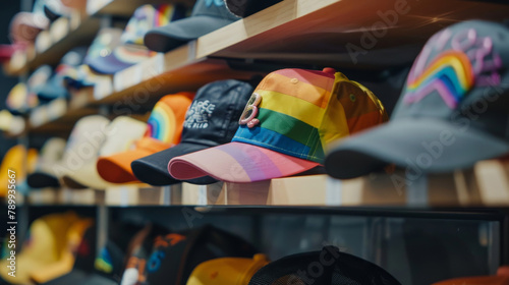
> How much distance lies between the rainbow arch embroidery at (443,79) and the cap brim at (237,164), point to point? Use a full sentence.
Measured in 3D, the distance from the rainbow arch embroidery at (443,79) to the cap brim at (237,164) is 299 millimeters.
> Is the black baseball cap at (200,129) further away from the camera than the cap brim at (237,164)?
Yes
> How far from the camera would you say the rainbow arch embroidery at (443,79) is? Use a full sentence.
Measured from the camera, the rainbow arch embroidery at (443,79) is 910 millimeters away.
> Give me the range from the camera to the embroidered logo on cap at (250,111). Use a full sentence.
From the lens, the embroidered logo on cap at (250,111) is about 1180 millimeters away.
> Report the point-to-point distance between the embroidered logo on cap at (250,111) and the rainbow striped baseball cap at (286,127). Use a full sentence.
Measured point to point, the embroidered logo on cap at (250,111) and the rainbow striped baseball cap at (286,127) are 64 millimeters apart.
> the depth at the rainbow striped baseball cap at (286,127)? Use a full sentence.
The estimated depth of the rainbow striped baseball cap at (286,127) from the camera is 1137 millimeters.
